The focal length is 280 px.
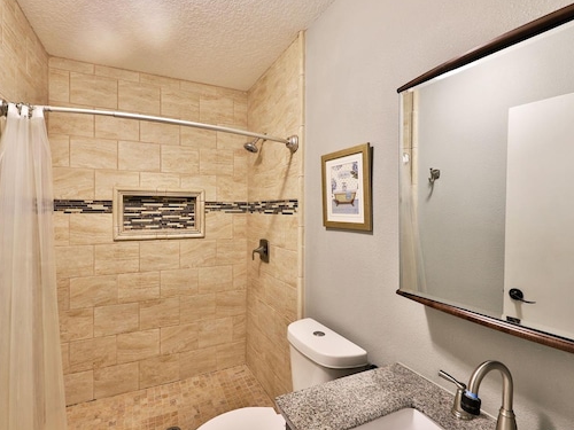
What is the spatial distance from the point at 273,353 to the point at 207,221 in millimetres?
1108

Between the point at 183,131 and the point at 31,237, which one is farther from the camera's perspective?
the point at 183,131

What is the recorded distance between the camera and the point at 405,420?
888 mm

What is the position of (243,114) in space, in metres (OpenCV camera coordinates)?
(-0.39, -0.89, 2.40)

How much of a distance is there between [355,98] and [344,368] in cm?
116

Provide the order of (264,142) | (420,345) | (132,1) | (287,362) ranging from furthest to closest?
1. (264,142)
2. (287,362)
3. (132,1)
4. (420,345)

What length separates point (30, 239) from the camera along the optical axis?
1.06 m

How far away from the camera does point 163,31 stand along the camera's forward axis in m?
1.55

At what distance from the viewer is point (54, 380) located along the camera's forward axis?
1.12m

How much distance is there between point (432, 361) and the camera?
0.99 metres

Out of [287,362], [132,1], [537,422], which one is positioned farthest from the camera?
[287,362]

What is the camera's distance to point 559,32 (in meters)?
0.67

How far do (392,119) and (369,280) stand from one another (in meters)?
0.66

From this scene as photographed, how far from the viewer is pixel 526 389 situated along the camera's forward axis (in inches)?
30.4

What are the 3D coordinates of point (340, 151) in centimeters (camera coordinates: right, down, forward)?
(24, -30, 135)

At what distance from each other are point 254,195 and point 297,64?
40.0 inches

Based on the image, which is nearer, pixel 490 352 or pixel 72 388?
pixel 490 352

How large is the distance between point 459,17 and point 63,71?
2.27 m

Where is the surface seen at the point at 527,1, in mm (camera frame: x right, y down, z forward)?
(604, -544, 761)

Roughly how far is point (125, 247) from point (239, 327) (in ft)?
3.77

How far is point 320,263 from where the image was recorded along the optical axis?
154cm

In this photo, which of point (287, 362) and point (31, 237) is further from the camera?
point (287, 362)

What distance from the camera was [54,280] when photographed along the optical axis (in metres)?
1.14
